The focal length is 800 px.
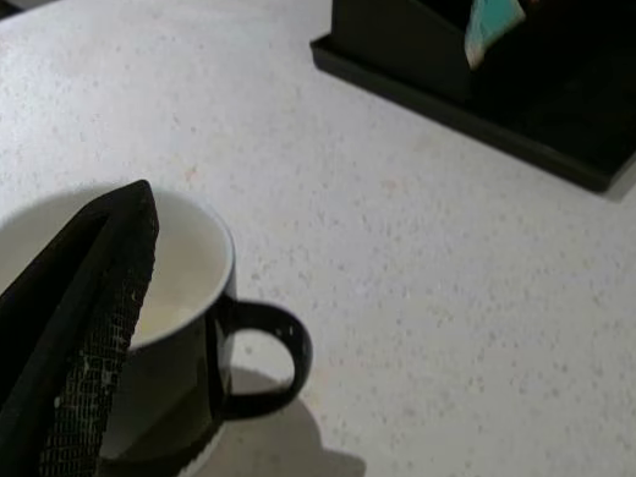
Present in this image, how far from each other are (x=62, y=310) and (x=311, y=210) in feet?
1.207

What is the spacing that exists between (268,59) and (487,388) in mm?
322

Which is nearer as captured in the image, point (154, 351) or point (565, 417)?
point (154, 351)

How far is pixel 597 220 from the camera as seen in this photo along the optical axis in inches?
18.00

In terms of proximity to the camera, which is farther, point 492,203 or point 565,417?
point 492,203

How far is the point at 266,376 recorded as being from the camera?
368 millimetres

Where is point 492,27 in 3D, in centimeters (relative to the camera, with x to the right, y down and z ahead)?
(11.0, -13.3, 49.6)

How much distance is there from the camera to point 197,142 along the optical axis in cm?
50.7

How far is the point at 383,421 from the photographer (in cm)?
35.0

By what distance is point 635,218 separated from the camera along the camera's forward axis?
0.460 m

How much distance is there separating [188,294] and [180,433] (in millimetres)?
54

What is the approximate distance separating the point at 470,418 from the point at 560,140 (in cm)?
22.9

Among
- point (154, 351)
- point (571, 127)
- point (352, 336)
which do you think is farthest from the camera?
point (571, 127)

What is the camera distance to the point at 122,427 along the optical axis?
0.285 metres

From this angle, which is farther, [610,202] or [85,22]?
[85,22]

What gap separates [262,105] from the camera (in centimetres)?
54.3

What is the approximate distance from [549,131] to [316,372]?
0.247 meters

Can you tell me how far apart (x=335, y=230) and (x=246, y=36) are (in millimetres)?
235

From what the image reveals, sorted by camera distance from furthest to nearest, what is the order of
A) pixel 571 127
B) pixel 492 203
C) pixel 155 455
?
pixel 571 127
pixel 492 203
pixel 155 455

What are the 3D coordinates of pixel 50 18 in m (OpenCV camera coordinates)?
(-0.201, -0.167, 0.629)

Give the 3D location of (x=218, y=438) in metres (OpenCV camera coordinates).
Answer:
(-0.040, 0.082, 0.335)

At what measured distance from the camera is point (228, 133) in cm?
51.6

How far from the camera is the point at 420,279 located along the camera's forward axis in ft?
1.373
